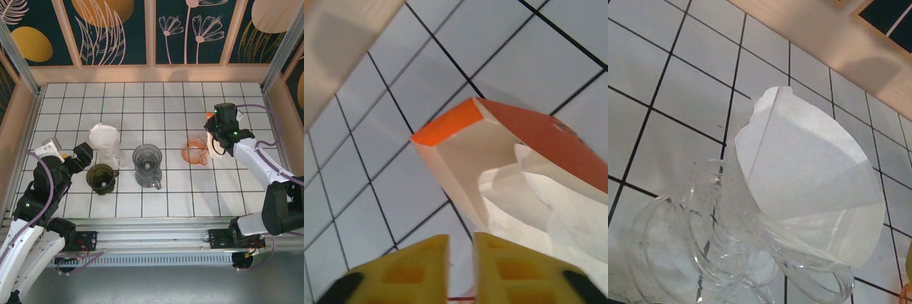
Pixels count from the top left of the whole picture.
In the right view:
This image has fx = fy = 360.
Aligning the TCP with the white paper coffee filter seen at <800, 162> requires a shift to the right.
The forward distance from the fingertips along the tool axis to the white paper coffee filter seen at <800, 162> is 5.2 inches.
